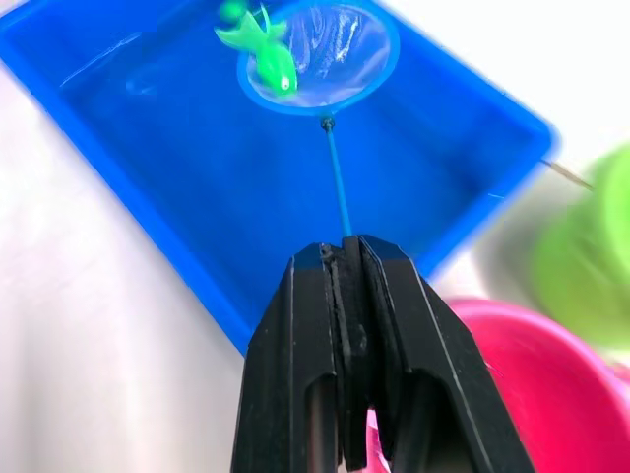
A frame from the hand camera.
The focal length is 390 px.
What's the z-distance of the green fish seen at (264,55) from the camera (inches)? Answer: 7.0 in
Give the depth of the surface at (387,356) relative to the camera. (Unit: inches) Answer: 2.4 in
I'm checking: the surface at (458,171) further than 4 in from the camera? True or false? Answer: true
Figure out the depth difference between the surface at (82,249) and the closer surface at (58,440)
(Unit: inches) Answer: 1.6 in
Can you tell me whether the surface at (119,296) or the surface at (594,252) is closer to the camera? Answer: the surface at (594,252)
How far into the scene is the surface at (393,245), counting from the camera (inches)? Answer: 3.1 in
